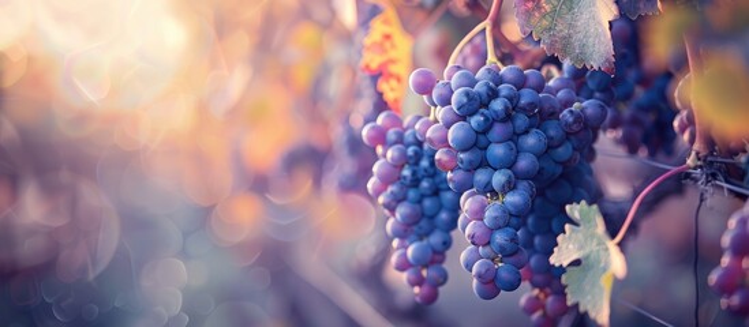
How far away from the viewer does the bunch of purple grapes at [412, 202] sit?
about 65.4 centimetres
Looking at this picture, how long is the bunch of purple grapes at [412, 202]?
about 12.0 centimetres
